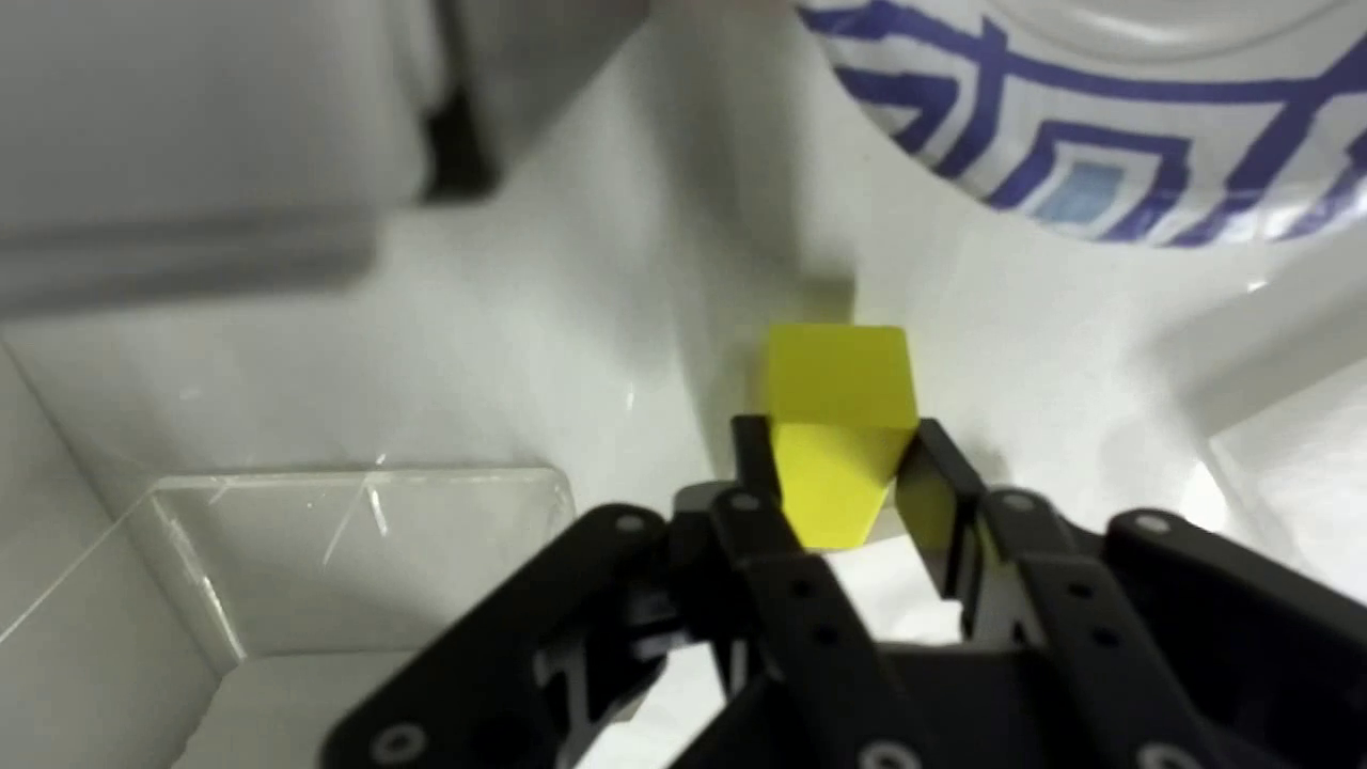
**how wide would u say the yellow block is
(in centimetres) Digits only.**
2.8

